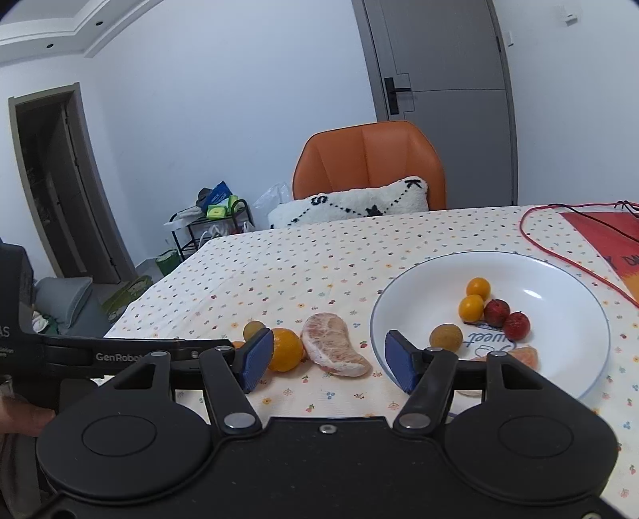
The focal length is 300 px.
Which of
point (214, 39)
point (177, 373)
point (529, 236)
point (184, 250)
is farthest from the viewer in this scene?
point (184, 250)

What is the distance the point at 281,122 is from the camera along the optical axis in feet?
5.81

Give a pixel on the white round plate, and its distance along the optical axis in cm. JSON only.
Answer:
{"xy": [559, 359], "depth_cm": 17.6}

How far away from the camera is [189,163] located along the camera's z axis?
2.02m

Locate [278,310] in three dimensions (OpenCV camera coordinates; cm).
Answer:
(-5.8, 5.4, 34.3)

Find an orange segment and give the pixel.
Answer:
(525,355)

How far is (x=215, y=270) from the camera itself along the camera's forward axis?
0.48 meters

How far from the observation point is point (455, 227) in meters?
0.45

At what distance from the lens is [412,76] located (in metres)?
1.47

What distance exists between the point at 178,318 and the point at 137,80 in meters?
2.48

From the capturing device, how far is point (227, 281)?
0.44 metres

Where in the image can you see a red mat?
(607, 236)

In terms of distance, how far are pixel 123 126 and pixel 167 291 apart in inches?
96.69

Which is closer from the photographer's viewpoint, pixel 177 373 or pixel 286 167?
pixel 177 373

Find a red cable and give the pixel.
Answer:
(551, 253)

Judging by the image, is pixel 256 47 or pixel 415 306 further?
pixel 256 47

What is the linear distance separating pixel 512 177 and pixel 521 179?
8.6 centimetres

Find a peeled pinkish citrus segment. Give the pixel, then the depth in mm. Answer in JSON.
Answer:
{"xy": [334, 351], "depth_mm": 245}

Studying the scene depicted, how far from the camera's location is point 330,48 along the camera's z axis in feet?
4.84

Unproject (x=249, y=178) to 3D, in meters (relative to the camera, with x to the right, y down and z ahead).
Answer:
(-0.557, -0.601, 2.006)

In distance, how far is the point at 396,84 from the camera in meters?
1.51

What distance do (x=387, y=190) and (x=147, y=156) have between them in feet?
7.12
